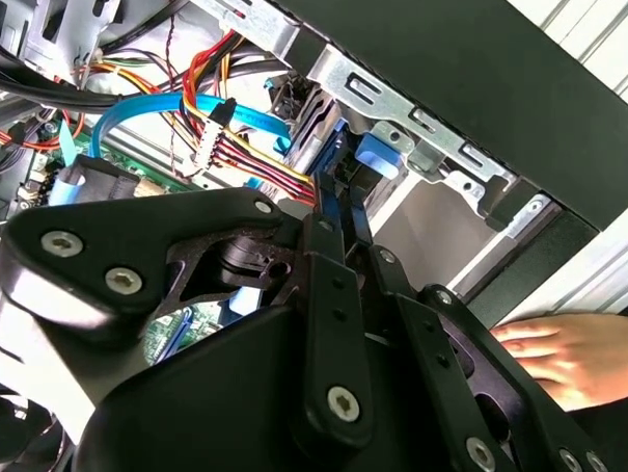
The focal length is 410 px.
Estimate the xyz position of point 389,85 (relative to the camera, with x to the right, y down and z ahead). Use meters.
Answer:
(0.024, -0.047, 0.129)

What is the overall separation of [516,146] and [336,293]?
0.088 m

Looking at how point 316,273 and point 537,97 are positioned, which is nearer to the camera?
point 316,273

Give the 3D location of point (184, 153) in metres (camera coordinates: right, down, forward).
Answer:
(-0.096, -0.061, 0.302)

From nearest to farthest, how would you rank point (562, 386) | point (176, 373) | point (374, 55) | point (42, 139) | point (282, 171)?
point (176, 373) → point (374, 55) → point (282, 171) → point (42, 139) → point (562, 386)

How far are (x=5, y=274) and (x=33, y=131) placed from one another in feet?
0.860

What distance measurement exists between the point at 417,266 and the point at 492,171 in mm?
103

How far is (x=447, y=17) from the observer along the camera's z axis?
0.116m

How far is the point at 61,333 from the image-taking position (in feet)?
0.219

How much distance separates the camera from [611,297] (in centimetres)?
39.0

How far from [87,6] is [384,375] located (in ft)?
0.771

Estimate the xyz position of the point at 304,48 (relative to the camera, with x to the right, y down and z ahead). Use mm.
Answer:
(-3, -57, 124)

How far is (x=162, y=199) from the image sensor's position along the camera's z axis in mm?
91

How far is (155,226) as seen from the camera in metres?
0.083

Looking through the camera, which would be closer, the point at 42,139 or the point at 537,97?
the point at 537,97

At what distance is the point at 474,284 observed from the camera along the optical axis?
0.168 meters

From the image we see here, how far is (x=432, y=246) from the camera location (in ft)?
0.764

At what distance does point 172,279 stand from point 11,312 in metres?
0.032

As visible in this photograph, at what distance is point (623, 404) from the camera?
0.457 metres

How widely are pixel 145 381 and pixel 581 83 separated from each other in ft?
0.469

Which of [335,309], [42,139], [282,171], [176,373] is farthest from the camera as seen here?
[42,139]

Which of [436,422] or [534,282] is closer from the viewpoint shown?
[436,422]

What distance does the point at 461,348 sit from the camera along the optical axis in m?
0.112
